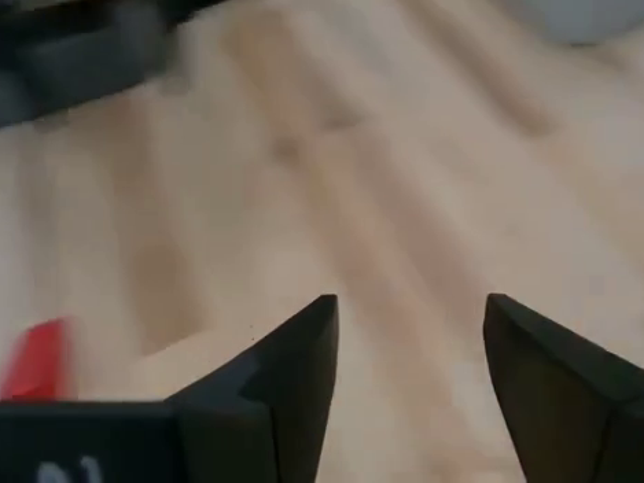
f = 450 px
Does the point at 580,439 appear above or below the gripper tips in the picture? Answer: below
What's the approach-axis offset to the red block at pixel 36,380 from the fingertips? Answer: 4.8 inches
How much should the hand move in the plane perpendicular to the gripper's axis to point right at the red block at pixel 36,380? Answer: left: 8.2 inches; down: 4.5 inches
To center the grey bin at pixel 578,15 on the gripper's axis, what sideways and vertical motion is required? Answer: right: 6.4 inches; up: 4.0 inches
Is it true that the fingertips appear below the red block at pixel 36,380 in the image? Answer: no
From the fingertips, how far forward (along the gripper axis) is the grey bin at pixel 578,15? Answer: 12.5 inches
